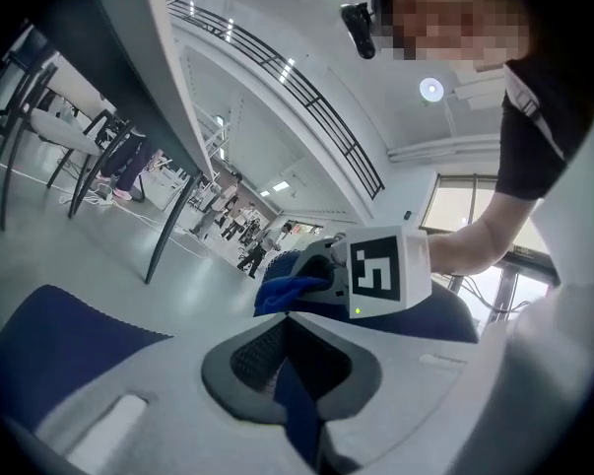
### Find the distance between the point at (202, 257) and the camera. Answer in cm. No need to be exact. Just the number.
166

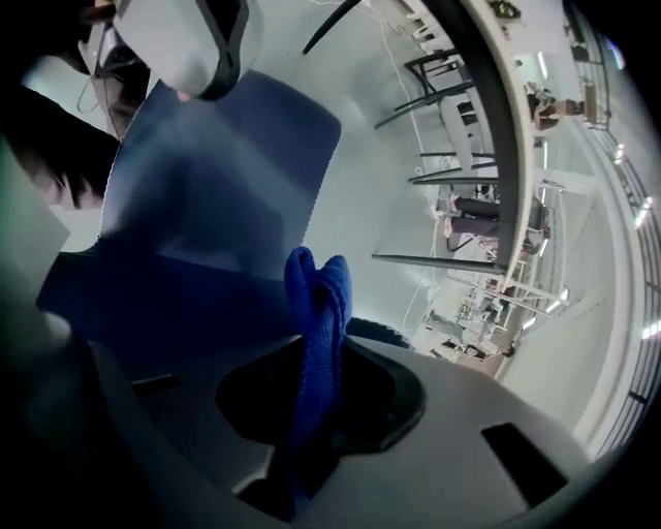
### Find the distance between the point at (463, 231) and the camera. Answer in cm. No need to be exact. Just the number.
137

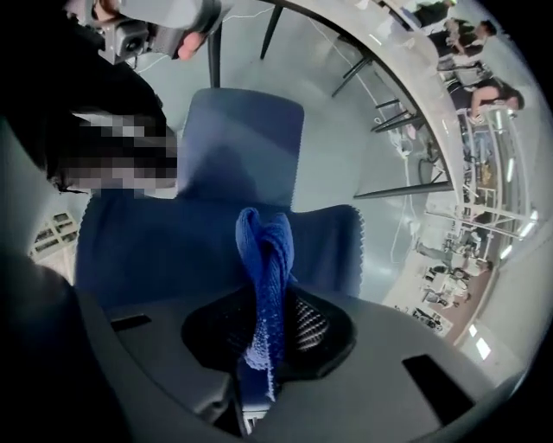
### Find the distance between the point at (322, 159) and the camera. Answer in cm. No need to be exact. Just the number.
83

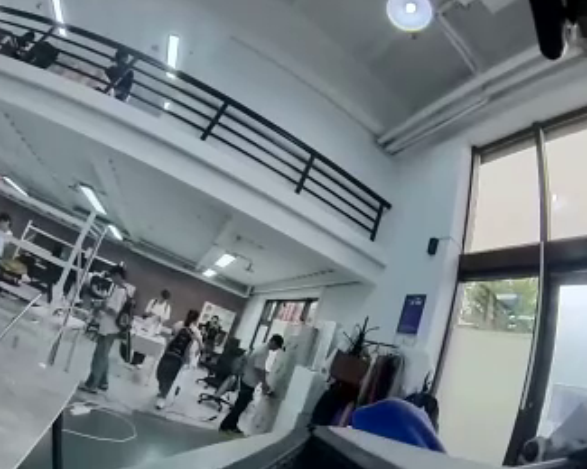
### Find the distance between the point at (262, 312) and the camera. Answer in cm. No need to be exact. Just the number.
597

